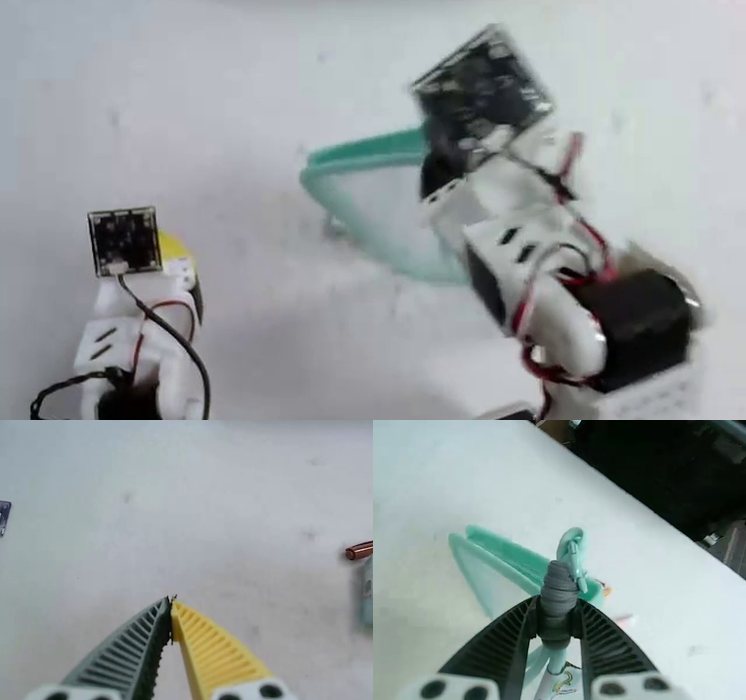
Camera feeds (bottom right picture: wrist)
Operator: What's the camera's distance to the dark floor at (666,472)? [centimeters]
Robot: 62.1 cm.
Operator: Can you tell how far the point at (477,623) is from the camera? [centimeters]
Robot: 35.0 cm.
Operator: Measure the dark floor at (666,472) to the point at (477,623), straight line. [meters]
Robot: 0.532 m.
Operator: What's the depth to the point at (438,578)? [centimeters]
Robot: 36.1 cm.
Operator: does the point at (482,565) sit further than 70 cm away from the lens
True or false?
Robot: False.
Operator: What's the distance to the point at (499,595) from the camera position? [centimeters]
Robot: 37.4 cm.
